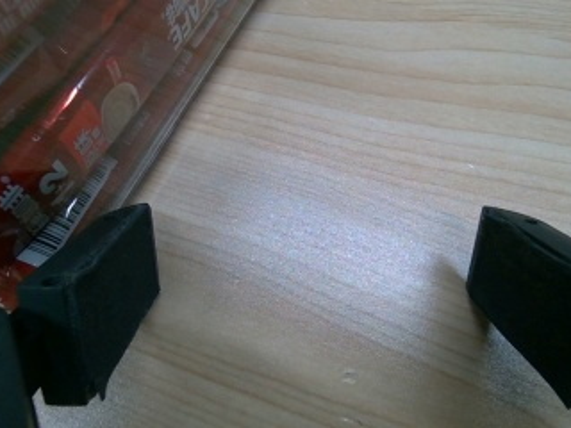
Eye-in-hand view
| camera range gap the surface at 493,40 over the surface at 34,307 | 8.1 cm |
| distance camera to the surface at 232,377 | 8.9 cm |
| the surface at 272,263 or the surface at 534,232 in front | The surface at 534,232 |
